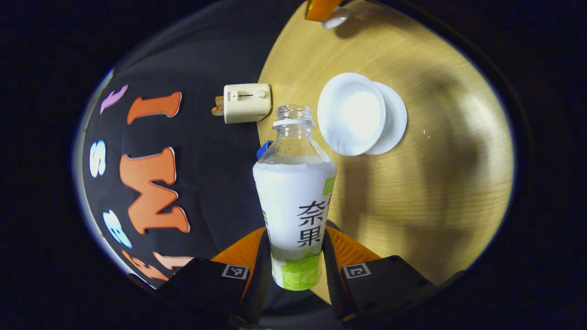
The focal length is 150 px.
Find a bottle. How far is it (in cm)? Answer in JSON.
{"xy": [294, 168], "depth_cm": 7.7}
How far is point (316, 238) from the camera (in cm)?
9.7
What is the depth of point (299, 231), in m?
0.09
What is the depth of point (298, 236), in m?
0.09
